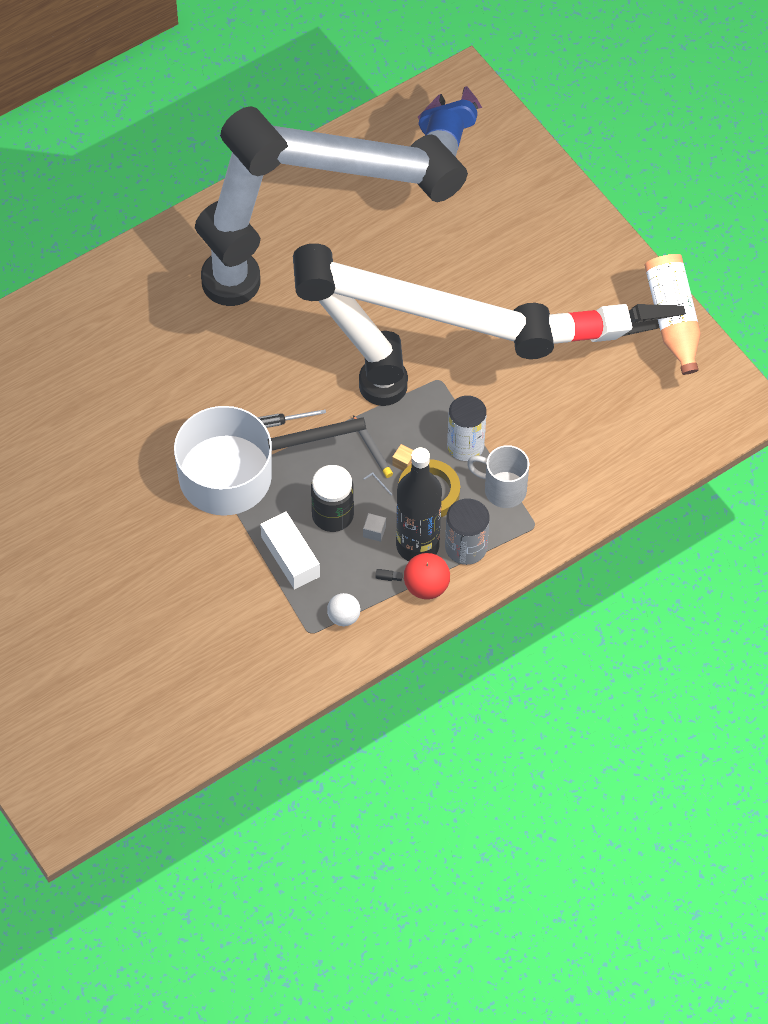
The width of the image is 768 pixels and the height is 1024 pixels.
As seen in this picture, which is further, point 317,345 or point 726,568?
point 726,568

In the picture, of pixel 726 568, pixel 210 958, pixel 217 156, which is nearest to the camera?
pixel 210 958

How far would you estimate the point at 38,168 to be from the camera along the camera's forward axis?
21.485 feet

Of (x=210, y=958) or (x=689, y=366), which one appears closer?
(x=689, y=366)

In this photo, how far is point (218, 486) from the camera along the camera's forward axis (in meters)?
5.076

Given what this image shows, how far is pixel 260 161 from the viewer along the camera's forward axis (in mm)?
4968

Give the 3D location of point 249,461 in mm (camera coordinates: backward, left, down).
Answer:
(-5102, 239, -90)

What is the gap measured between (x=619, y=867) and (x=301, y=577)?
1.130 metres

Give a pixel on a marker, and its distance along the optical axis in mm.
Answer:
(375,452), 5101 mm

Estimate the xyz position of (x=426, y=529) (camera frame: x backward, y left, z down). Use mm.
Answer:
(-4907, -72, 30)

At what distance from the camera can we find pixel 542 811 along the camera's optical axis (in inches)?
226.80

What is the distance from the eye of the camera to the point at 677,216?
6.492 metres

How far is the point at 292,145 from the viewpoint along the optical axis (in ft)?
16.375

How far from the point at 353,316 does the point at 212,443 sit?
0.373 m

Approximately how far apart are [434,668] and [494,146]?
3.673 ft

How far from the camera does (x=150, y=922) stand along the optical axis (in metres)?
5.638

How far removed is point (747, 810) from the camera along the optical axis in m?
5.764

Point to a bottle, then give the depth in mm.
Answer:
(418, 509), 4845 mm

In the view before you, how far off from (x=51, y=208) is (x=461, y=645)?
4.699 feet
